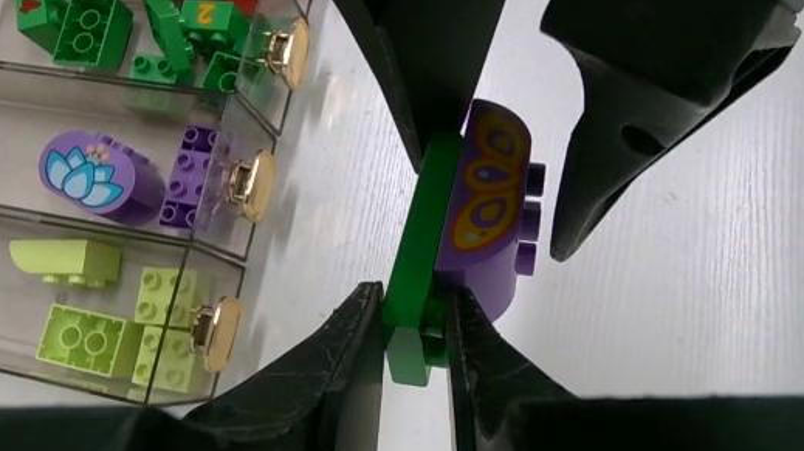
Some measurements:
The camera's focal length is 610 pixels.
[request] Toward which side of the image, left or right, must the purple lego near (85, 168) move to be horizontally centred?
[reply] right
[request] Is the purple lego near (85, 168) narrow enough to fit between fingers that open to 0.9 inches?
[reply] No
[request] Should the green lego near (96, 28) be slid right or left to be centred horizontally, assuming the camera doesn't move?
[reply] right
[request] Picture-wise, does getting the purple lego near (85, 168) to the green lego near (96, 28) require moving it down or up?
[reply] up
